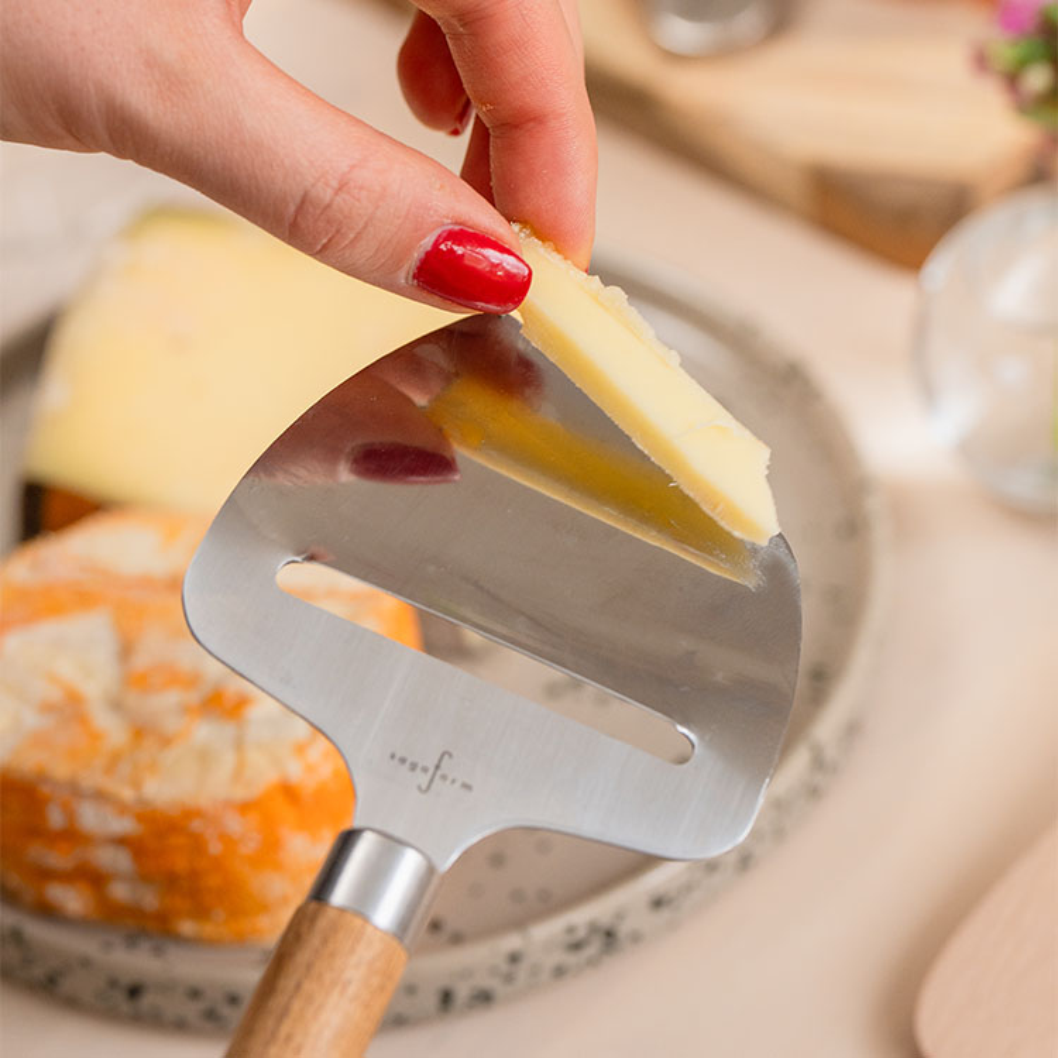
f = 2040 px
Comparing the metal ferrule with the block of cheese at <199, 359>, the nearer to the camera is the metal ferrule.
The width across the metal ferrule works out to 1.5 centimetres.
